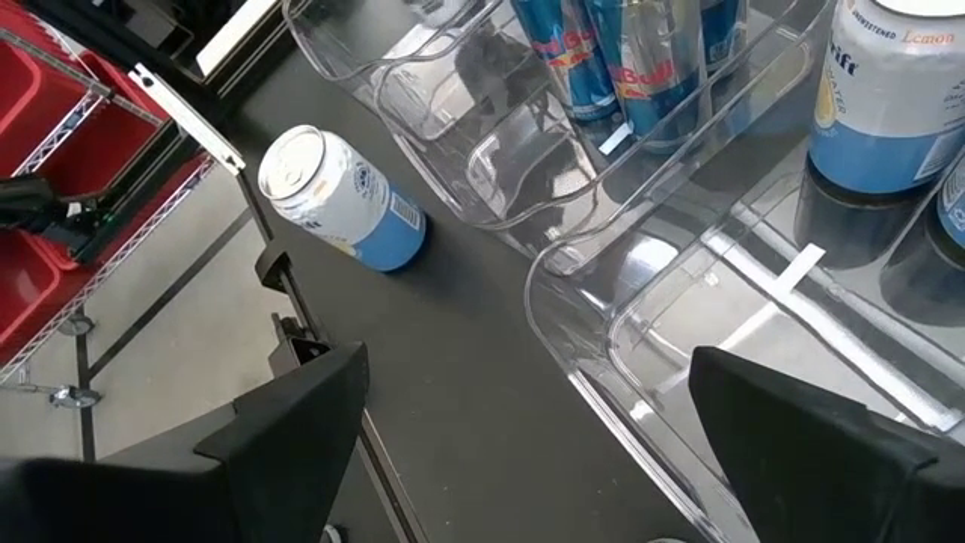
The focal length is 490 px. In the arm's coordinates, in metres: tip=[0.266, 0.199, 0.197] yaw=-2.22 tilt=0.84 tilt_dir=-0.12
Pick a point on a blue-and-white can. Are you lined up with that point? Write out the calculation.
Blue-and-white can: pixel (890, 112)
Spot straight below the gripper: (680, 410)
Gap right in the image: about 0.110 m
Gap up in the image: about 0.115 m
Image right, in the arm's axes = (cos(yaw), sin(yaw)) = (cos(-2.22), sin(-2.22)) = (-0.605, -0.797)
Image up, in the arm's axes = (-sin(yaw), cos(yaw)) = (0.797, -0.605)
Move = gap right * image right + gap up * image up = 0.110 * (-0.605, -0.797) + 0.115 * (0.797, -0.605) = (0.025, -0.157) m
Goal = tip + move = (0.266, 0.199) + (0.025, -0.157) = (0.291, 0.042) m
Length of the move = sqrt(0.025^2 + (-0.157)^2) = 0.159 m
Lined up (within 0.02 m)? 0.159 >= 0.02, so no
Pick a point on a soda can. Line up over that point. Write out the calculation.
Soda can: pixel (329, 193)
Spot straight below the gripper: (680, 410)
Gap right in the image: about -0.177 m
Gap up in the image: about 0.132 m
Image right, in the arm's axes = (cos(yaw), sin(yaw)) = (cos(-2.22), sin(-2.22)) = (-0.605, -0.797)
Image up, in the arm's axes = (-sin(yaw), cos(yaw)) = (0.797, -0.605)
Move = gap right * image right + gap up * image up = -0.177 * (-0.605, -0.797) + 0.132 * (0.797, -0.605) = (0.212, 0.061) m
Goal = tip + move = (0.266, 0.199) + (0.212, 0.061) = (0.478, 0.260) m
Length of the move = sqrt(0.212^2 + 0.061^2) = 0.221 m
Lined up to begin with (within 0.02 m)? 0.221 >= 0.02, so no
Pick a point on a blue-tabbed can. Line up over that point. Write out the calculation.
Blue-tabbed can: pixel (649, 29)
Spot straight below the gripper: (680, 410)
Gap right in the image: about 0.023 m (measured parallel to the ground, though from here the point appears left of the landing spot)
Gap up in the image: about 0.175 m
Image right, in the arm's axes = (cos(yaw), sin(yaw)) = (cos(-2.22), sin(-2.22)) = (-0.605, -0.797)
Image up, in the arm's axes = (-sin(yaw), cos(yaw)) = (0.797, -0.605)
Move = gap right * image right + gap up * image up = 0.023 * (-0.605, -0.797) + 0.175 * (0.797, -0.605) = (0.126, -0.124) m
Goal = tip + move = (0.266, 0.199) + (0.126, -0.124) = (0.392, 0.075) m
Length of the move = sqrt(0.126^2 + (-0.124)^2) = 0.177 m
Lined up to begin with (within 0.02 m)? 0.177 >= 0.02, so no
